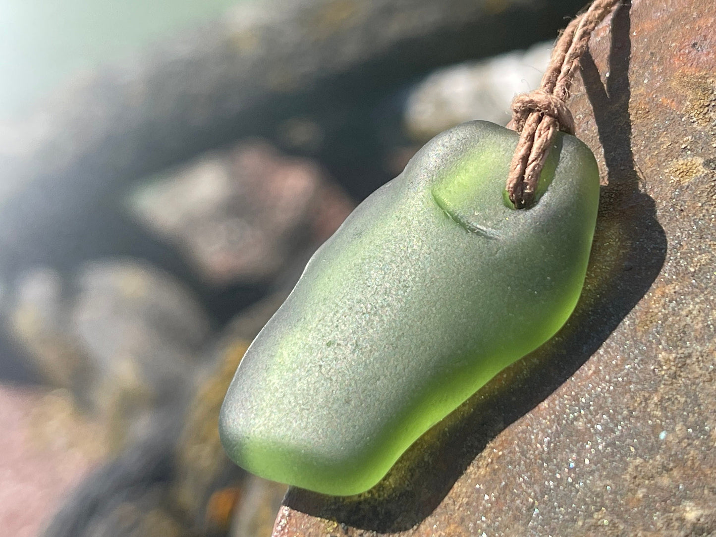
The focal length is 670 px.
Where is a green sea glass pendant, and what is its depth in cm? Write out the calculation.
Position in the image: (412, 310)
Endpoints: (246, 468), (583, 144)
Apparent size = sqrt((583 - 246)^2 + (468 - 144)^2) = 467 px
Real size: about 3.8 cm
Depth = focal length * real size / apparent size = 670 * 3.8 / 467 = 5.5 cm
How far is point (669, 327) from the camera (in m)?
0.055
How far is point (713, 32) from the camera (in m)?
0.063
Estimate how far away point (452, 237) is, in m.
0.055
